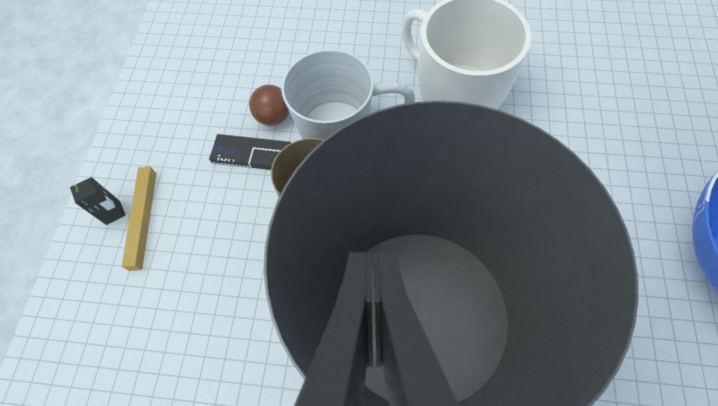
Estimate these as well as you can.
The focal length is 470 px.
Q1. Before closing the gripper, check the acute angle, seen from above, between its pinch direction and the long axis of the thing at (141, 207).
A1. Roughly 88°.

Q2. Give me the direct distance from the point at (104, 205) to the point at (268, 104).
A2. Roughly 7 in.

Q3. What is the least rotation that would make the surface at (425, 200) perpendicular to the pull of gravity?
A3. Roughly 82°.

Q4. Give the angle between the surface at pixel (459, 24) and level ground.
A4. Roughly 88°.

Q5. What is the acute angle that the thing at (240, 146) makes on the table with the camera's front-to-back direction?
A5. Roughly 77°.

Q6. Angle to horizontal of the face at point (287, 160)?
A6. Roughly 89°.

